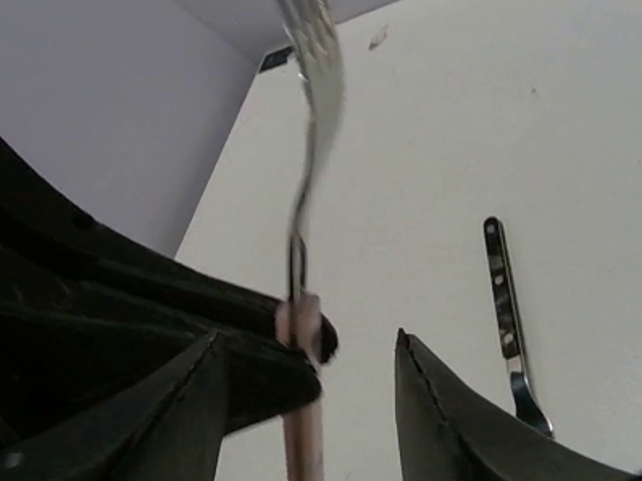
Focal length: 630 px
Compute the depth of the silver fork near (507, 309) in camera coordinates.
Options: 70.7 centimetres | 41.3 centimetres | 207.5 centimetres | 121.1 centimetres
Answer:
41.3 centimetres
Which lies at the greater depth: point (331, 155) or point (170, 209)?
Options: point (170, 209) | point (331, 155)
Answer:
point (170, 209)
How far is point (392, 330) from the silver fork near (507, 309)?
Options: 10.8 centimetres | 21.0 centimetres | 5.5 centimetres | 2.8 centimetres
Answer:
10.8 centimetres
point (602, 352) or point (334, 5) nearer to camera
Options: point (334, 5) | point (602, 352)
Answer:
point (602, 352)
Can you tell me which is farther away, point (410, 389) or point (633, 301)?
Options: point (633, 301) | point (410, 389)
Answer:
point (633, 301)
